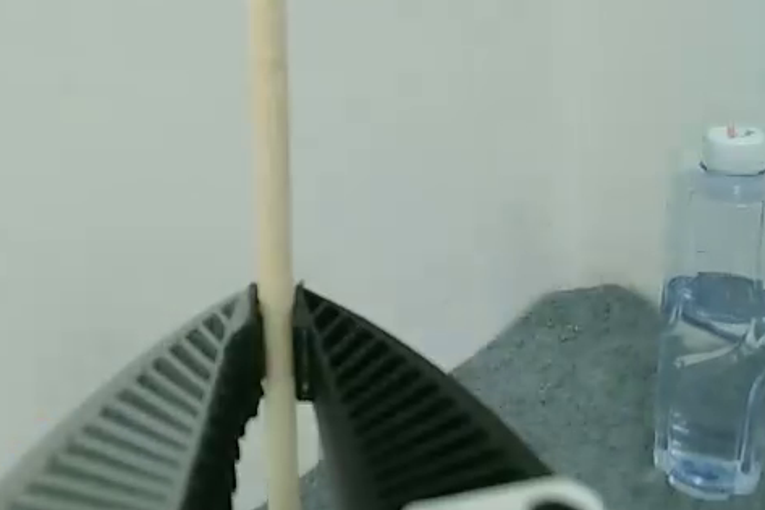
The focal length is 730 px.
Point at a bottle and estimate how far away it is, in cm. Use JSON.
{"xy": [730, 216], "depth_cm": 34.8}
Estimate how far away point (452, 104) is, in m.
0.540
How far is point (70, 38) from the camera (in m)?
0.348
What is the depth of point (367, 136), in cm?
48.5
